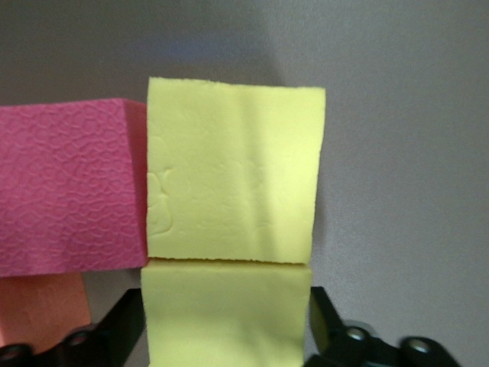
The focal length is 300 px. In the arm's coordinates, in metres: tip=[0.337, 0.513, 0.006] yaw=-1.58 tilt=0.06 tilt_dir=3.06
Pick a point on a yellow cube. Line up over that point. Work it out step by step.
Yellow cube: pixel (226, 320)
Spot straight below the gripper: (227, 292)
Gap right in the image ≈ 0.003 m
Gap up in the image ≈ 0.016 m, ignoring height (the point only appears below the landing spot because of the viewpoint)
Image right, in the arm's axes = (cos(yaw), sin(yaw)) = (cos(-1.58), sin(-1.58)) = (-0.009, -1.000)
Image up, in the arm's axes = (-sin(yaw), cos(yaw)) = (1.000, -0.009)
Move = gap right × image right + gap up × image up = 0.003 × (-0.009, -1.000) + 0.016 × (1.000, -0.009) = (0.016, -0.003) m
New position = tip + move = (0.337, 0.513) + (0.016, -0.003) = (0.353, 0.510) m
Distance to move = √(0.016² + (-0.003)²) = 0.016 m
Lined up before the move (within 0.02 m)? 0.016 < 0.02, so yes
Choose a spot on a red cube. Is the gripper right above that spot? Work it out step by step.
Red cube: pixel (69, 183)
Spot straight below the gripper: (227, 292)
Gap right in the image ≈ -0.053 m
Gap up in the image ≈ 0.071 m
Image right, in the arm's axes = (cos(yaw), sin(yaw)) = (cos(-1.58), sin(-1.58)) = (-0.009, -1.000)
Image up, in the arm's axes = (-sin(yaw), cos(yaw)) = (1.000, -0.009)
Move = gap right × image right + gap up × image up = -0.053 × (-0.009, -1.000) + 0.071 × (1.000, -0.009) = (0.071, 0.052) m
New position = tip + move = (0.337, 0.513) + (0.071, 0.052) = (0.408, 0.565) m
Distance to move = √(0.071² + 0.052²) = 0.088 m
Lined up (within 0.02 m)? 0.088 ≥ 0.02, so no
